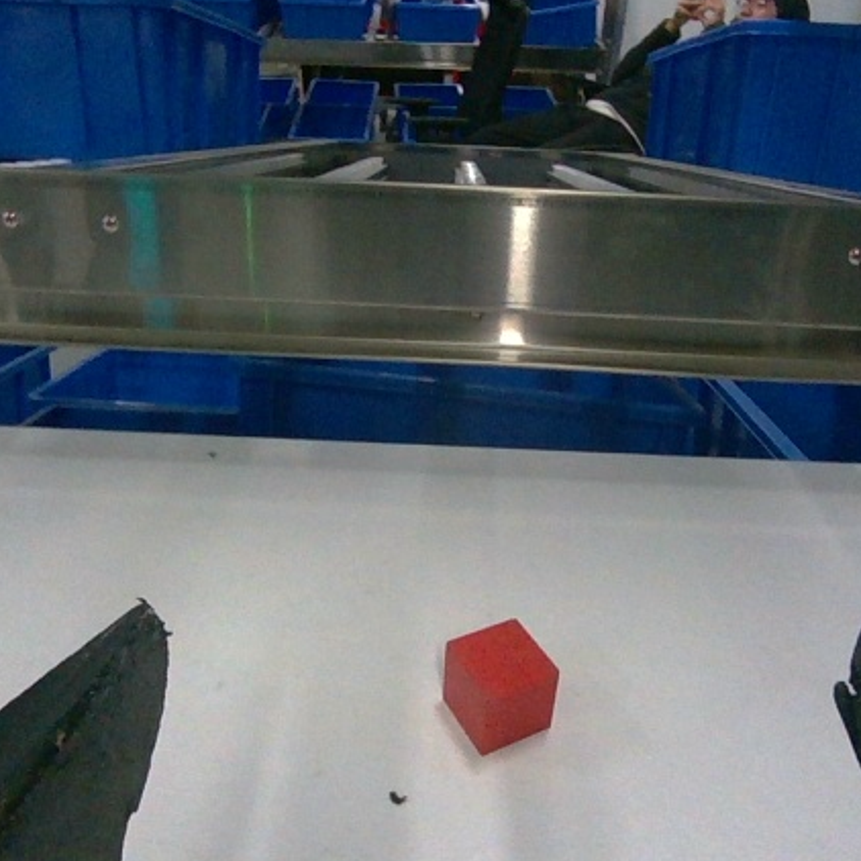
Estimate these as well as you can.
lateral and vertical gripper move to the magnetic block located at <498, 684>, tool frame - 0.015 m right, 0.169 m down
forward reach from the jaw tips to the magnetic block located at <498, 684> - 0.159 m
